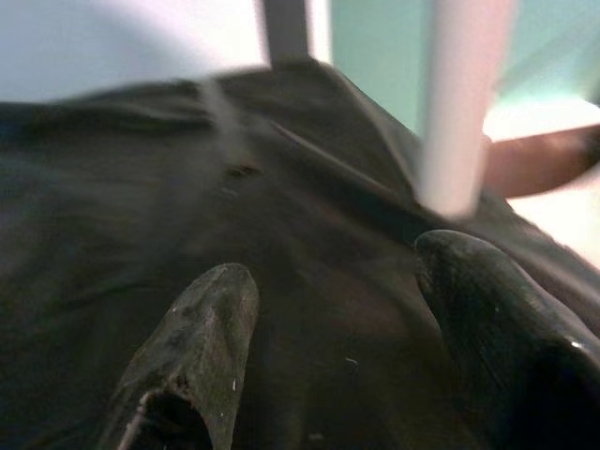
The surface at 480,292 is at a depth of 71 millimeters.
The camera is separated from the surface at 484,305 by 69 millimeters.
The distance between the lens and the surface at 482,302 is 70 millimeters.
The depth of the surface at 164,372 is 59 millimeters.
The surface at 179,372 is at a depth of 59 millimeters.
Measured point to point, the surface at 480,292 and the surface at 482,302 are 2 millimeters apart.
